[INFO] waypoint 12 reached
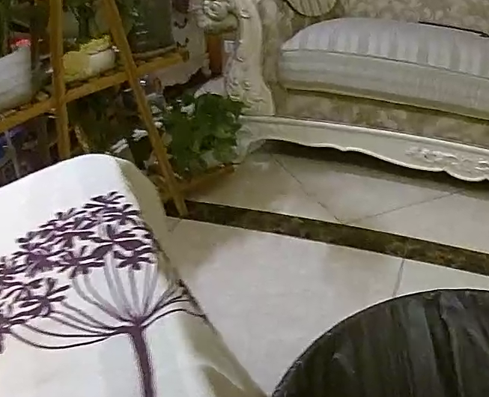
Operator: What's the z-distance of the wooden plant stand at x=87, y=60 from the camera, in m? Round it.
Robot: 1.1
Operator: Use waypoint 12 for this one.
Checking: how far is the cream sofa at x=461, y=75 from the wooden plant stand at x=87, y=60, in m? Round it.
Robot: 1.0
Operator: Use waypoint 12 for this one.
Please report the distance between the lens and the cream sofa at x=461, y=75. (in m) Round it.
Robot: 1.2
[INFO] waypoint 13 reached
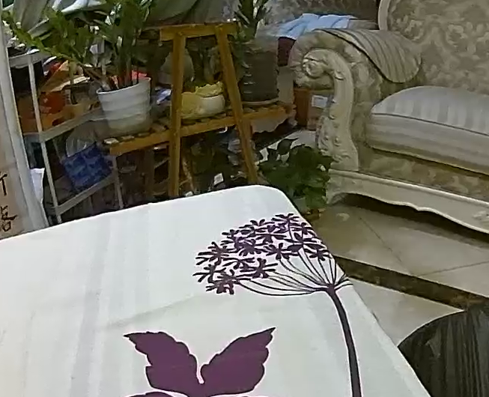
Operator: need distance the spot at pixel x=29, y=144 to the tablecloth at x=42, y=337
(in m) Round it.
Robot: 1.1
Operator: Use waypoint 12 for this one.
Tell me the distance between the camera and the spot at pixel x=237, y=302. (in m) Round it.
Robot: 1.1
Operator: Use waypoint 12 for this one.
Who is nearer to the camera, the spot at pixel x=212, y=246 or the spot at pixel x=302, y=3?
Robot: spot at pixel x=212, y=246
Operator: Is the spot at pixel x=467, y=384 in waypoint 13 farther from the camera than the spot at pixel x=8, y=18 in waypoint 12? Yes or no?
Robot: no
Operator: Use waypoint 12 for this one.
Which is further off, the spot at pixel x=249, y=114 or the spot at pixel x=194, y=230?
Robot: spot at pixel x=249, y=114
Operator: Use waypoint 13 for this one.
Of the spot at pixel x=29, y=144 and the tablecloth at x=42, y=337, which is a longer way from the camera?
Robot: spot at pixel x=29, y=144
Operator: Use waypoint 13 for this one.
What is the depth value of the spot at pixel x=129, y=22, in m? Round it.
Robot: 1.2
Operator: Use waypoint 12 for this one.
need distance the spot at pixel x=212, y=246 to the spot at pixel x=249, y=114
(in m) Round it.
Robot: 0.5
